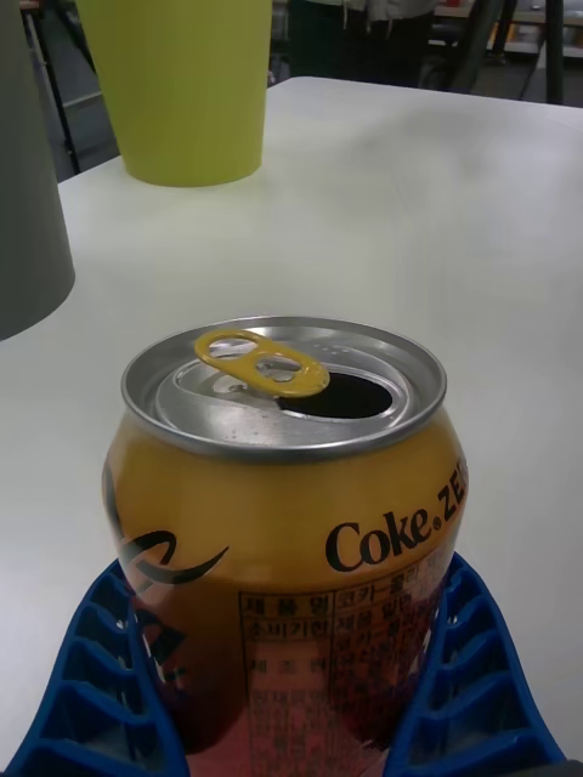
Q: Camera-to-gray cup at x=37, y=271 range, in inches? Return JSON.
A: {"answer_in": 12.2}
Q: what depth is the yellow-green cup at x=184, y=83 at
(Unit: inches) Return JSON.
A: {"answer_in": 17.3}
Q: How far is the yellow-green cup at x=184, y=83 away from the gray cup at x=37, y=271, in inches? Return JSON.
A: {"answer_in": 10.0}
